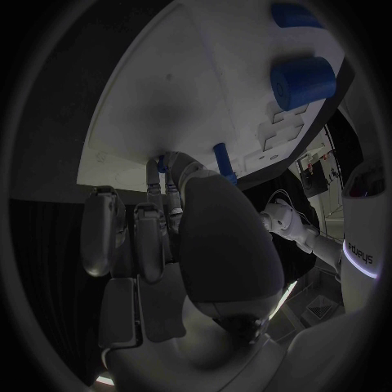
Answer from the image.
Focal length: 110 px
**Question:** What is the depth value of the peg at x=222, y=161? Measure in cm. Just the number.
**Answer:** 12.4

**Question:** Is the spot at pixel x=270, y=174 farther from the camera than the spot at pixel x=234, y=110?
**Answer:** yep

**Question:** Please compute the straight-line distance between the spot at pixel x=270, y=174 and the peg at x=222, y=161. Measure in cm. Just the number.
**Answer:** 52.1

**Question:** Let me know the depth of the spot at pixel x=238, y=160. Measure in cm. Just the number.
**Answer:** 21.5

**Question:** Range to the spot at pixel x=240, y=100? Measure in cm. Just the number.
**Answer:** 8.5

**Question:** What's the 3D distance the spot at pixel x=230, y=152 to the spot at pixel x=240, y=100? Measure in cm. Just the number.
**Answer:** 7.2

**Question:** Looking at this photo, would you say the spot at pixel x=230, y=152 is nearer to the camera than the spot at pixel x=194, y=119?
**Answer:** nope

